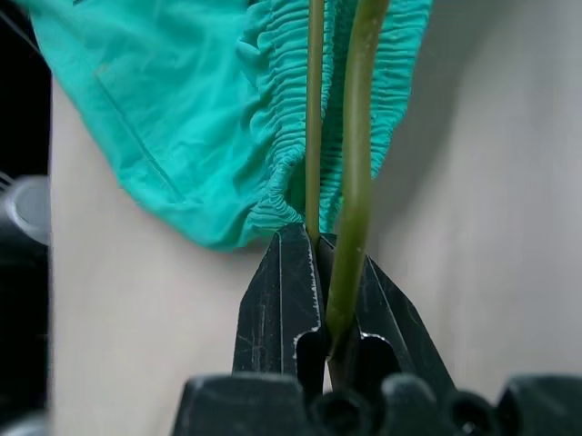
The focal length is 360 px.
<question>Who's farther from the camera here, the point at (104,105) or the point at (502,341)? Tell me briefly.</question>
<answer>Probably the point at (104,105).</answer>
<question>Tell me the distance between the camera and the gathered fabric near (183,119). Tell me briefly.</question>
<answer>The depth is 16.9 cm.</answer>
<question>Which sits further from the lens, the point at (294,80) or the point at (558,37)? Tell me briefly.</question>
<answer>The point at (558,37), by depth.</answer>
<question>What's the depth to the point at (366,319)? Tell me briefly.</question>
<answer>Its depth is about 6.2 cm.</answer>
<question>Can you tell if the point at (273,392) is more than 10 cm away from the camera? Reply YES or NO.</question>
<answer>NO.</answer>
